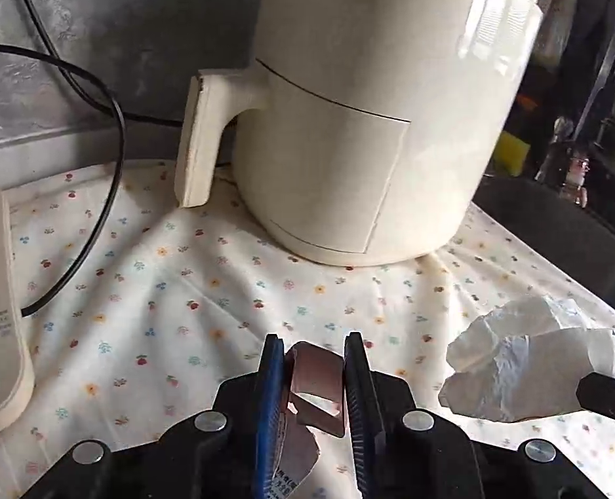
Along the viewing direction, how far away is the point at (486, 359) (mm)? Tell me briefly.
Measured from the camera, the point at (486, 359) is 176 millimeters away.
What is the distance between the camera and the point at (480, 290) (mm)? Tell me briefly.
Seen from the camera, the point at (480, 290) lies at a depth of 343 millimeters.
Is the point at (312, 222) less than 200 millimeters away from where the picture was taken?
no
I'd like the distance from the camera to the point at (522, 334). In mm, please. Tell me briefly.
The range from the camera to the point at (522, 334) is 170 millimeters.
